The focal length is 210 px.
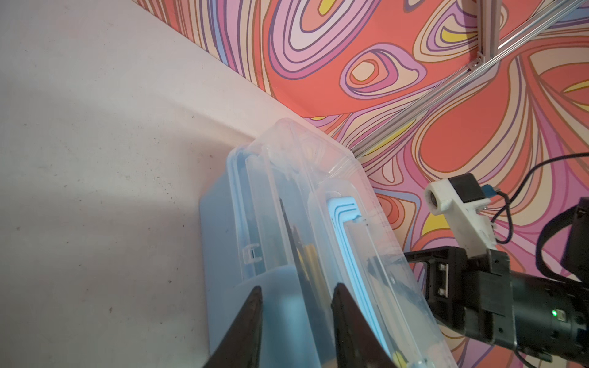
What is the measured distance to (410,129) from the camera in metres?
0.704

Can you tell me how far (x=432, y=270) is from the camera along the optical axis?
0.212 metres

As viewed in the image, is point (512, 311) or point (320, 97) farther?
point (320, 97)

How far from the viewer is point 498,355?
1.548 feet

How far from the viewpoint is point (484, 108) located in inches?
22.85

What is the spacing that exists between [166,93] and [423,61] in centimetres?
63.4

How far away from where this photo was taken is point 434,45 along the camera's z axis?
0.531 metres

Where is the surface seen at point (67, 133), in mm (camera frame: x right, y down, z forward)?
(-177, -34, 158)

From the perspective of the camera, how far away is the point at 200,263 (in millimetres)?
182

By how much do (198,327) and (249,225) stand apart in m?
0.089

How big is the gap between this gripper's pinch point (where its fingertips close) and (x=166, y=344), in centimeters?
11.4

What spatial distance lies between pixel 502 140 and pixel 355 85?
0.409 metres

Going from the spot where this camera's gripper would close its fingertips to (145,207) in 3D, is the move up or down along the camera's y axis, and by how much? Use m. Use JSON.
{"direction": "up", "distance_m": 0.030}

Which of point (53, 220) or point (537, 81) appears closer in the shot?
point (53, 220)

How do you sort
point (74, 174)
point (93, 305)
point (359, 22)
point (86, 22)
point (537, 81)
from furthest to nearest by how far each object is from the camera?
point (537, 81)
point (359, 22)
point (86, 22)
point (74, 174)
point (93, 305)

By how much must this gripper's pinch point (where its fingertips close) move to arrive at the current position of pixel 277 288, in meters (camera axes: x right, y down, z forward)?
(-0.009, 0.002, 0.013)

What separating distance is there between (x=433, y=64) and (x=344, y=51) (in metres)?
0.294

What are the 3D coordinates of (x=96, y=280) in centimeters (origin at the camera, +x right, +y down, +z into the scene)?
(-12.8, 6.0, 13.1)

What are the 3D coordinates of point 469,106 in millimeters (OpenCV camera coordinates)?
(511, -205, 605)

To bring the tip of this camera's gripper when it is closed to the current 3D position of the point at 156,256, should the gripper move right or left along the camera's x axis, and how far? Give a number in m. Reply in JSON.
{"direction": "left", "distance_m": 0.109}

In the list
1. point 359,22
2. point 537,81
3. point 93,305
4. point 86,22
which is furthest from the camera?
point 537,81

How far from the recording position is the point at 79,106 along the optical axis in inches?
6.82

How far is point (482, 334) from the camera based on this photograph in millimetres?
160

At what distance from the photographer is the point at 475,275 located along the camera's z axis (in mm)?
178

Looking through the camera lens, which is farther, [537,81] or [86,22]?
[537,81]

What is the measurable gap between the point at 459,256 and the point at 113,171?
0.322 meters

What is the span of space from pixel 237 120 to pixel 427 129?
625 mm
